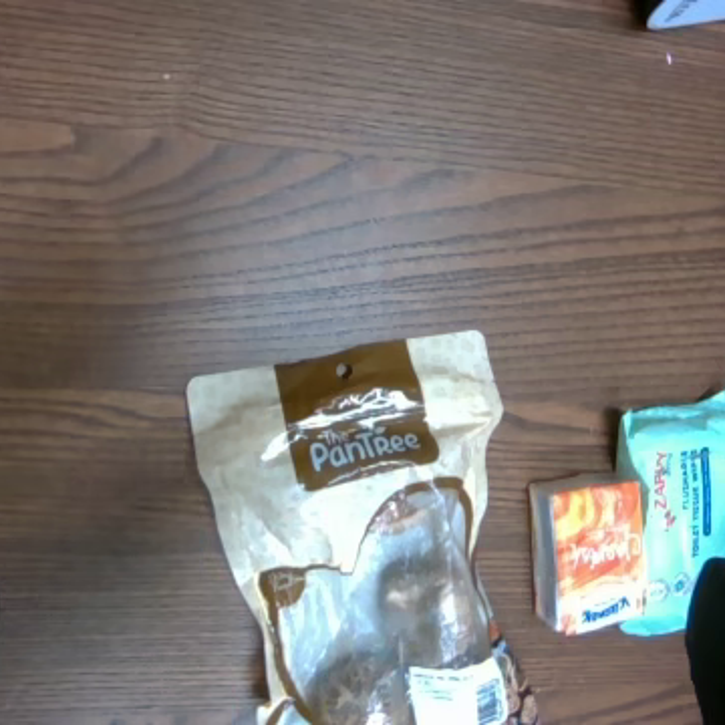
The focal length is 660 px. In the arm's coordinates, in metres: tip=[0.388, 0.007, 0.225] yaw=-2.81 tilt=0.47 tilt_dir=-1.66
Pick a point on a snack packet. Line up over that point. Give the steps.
Snack packet: at (339, 436)
Where the gripper would land: (234, 421)
Gap right in the picture ~ 0.049 m
Gap up in the picture ~ -0.006 m
Picture right, in the arm's axes = (cos(yaw), sin(yaw)) = (cos(-2.81), sin(-2.81)) = (-0.946, -0.326)
Picture up, in the arm's axes = (-sin(yaw), cos(yaw)) = (0.326, -0.946)
Move = gap right * picture right + gap up * picture up = 0.049 * (-0.946, -0.326) + (-0.006) * (0.326, -0.946) = (-0.048, -0.010) m
Target = tip + move = (0.388, 0.007) + (-0.048, -0.010) = (0.340, -0.003) m
Length of the move = sqrt((-0.048)**2 + (-0.010)**2) = 0.049 m
Lined up before the move (within 0.02 m)? 0.049 >= 0.02, so no
